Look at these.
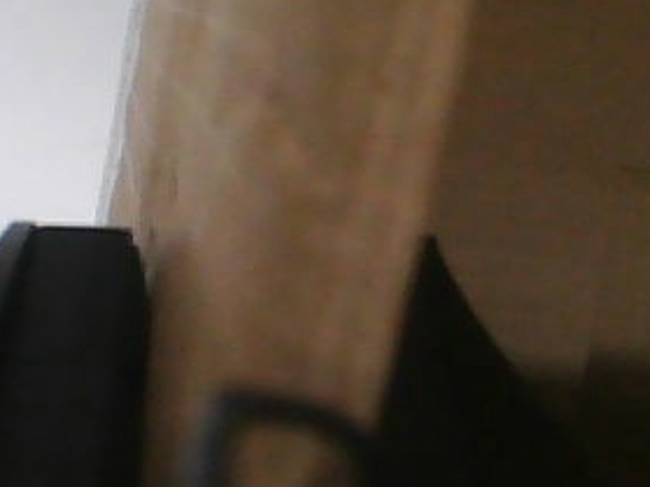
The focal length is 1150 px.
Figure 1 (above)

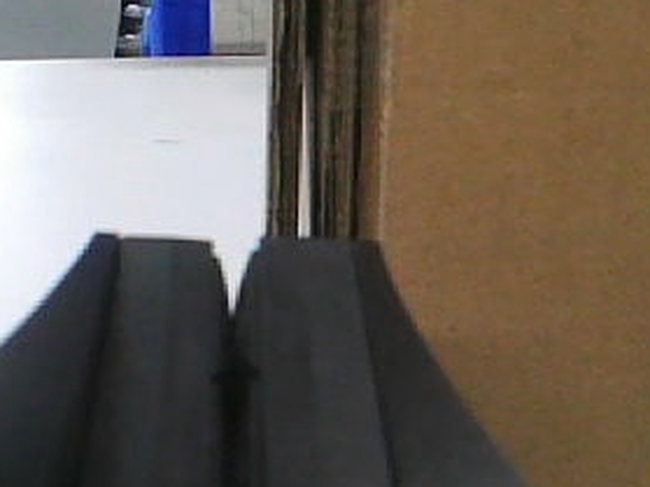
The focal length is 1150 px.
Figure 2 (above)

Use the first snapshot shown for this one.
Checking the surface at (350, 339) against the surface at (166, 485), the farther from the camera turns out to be the surface at (166, 485).
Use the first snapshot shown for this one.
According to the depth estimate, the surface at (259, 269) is 7.1 cm from the camera.
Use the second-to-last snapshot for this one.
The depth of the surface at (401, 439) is 8.6 cm.
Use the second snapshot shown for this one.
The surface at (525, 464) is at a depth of 19.7 cm.
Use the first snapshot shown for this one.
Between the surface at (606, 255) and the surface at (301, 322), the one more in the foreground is the surface at (301, 322).
